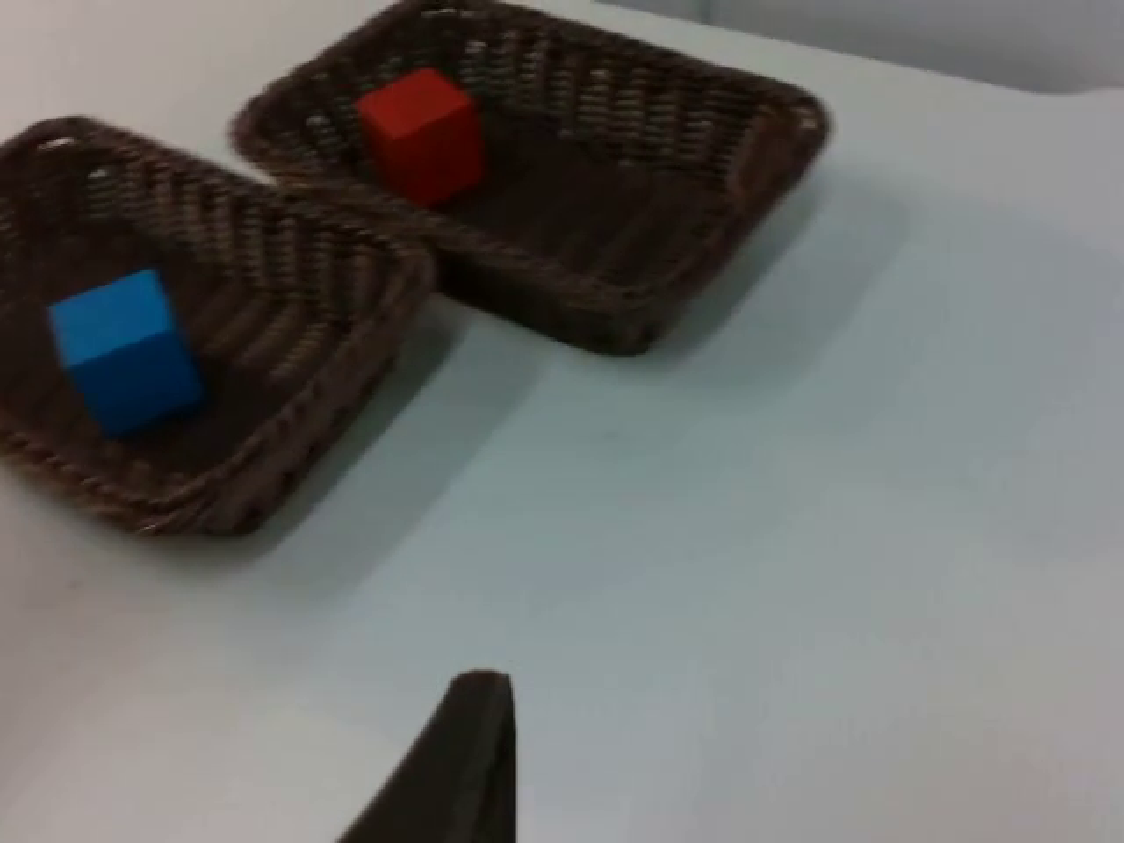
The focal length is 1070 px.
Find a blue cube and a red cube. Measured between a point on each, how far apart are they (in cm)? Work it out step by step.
Blue cube: pixel (118, 341), depth ≈ 48.9 cm
Red cube: pixel (418, 122), depth ≈ 57.9 cm
Difference across the image ≈ 17.8 cm
Depth difference = 57.9 - 48.9 = 9.0 cm
Total distance = sqrt(difference across the image^2 + depth difference^2) = sqrt(17.8^2 + 9.0^2) = 19.9 cm
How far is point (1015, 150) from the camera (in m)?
0.64
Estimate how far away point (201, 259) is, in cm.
59.7
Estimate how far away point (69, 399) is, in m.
0.54
